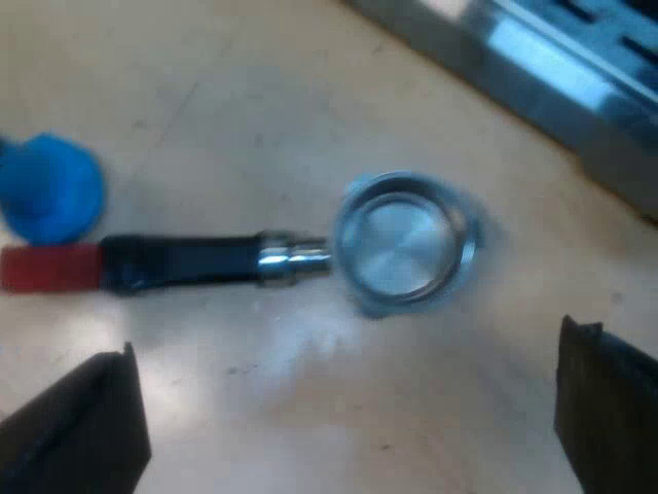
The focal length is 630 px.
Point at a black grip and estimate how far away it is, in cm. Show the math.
Position in the image: (138, 261)
Edges: (103, 264), (257, 264)
Size in the image = 257 − 103 = 154 px
Physical size ≈ 6.7 cm
Distance from the camera = focal length × physical size / size in the image = 630 × 6.7 / 154 = 27.4 cm
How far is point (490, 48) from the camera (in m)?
0.26
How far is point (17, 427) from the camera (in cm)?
8.4
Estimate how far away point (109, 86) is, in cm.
31.3
